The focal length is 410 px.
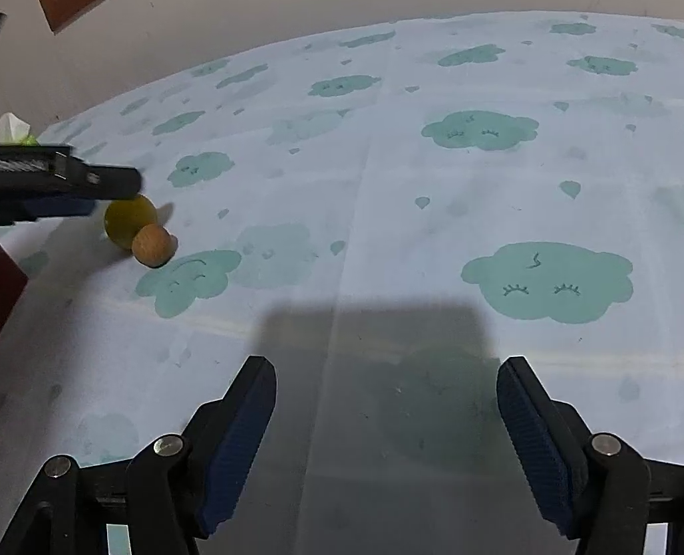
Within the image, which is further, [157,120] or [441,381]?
[157,120]

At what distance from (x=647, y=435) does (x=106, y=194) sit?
26.0 cm

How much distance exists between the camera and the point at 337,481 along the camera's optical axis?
0.12 meters

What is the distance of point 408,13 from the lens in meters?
0.60

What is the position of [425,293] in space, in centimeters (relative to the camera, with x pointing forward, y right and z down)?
(16.3, 3.3, 0.7)

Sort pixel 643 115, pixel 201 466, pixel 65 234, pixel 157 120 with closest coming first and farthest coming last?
pixel 201 466 → pixel 643 115 → pixel 65 234 → pixel 157 120

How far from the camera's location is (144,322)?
199 millimetres

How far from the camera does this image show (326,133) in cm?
27.5

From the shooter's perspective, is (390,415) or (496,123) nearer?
(390,415)

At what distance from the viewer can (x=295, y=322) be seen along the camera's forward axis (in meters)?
0.17

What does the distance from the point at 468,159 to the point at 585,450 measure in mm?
179

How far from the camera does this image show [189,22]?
69.9cm

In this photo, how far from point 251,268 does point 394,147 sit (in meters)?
0.11

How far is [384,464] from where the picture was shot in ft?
0.40

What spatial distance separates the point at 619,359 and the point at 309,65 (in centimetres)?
39.9

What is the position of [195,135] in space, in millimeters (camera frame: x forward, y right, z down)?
(345, -137, -128)

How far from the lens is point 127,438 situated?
0.15 metres
